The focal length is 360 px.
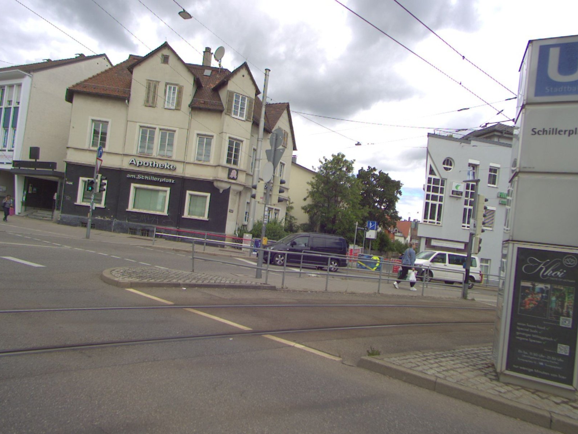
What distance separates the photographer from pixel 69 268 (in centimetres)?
782

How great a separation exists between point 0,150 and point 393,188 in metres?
44.0

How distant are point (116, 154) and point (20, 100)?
9294 mm

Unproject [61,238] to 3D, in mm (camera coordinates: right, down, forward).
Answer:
(-9788, 894, 15228)

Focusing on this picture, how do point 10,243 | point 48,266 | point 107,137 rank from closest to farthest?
point 48,266 → point 10,243 → point 107,137

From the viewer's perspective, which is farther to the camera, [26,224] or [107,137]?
[107,137]

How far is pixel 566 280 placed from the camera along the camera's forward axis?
3773 mm

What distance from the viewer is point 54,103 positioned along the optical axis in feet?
92.4

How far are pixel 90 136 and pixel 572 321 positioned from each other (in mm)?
26951

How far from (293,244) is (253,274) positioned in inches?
268

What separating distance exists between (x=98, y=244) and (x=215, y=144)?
11.6 metres

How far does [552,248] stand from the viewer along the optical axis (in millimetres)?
3844

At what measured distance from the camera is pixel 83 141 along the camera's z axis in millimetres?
24066

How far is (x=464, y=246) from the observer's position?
27.8m

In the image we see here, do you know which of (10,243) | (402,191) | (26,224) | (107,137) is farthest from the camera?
(402,191)

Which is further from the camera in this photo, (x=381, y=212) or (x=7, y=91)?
(x=381, y=212)

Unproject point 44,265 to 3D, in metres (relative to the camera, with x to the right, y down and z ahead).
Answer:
(-5.43, 1.04, 7.87)

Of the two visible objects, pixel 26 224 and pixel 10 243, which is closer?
pixel 10 243

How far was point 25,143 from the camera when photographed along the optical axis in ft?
87.0

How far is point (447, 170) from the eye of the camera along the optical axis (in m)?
32.5

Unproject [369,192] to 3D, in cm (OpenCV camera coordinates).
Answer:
(1167, -332, 5192)

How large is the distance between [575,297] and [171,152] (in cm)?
2659

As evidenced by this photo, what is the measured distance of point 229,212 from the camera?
2471 centimetres
